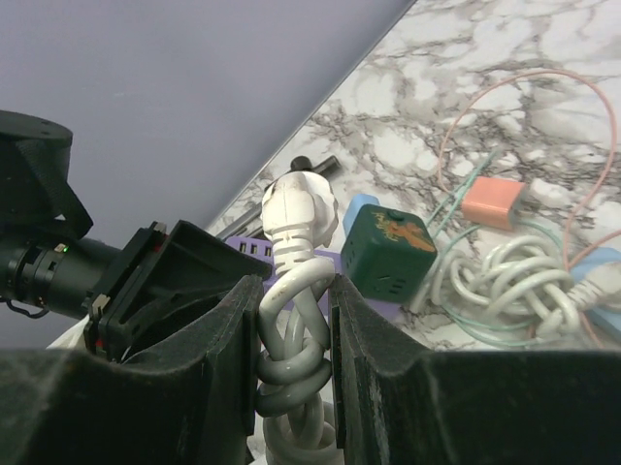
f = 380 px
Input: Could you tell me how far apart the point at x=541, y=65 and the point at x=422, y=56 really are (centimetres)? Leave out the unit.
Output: 17.1
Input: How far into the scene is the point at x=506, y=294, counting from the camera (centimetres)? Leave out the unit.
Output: 25.5
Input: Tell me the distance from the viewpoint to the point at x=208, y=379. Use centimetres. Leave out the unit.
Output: 6.3
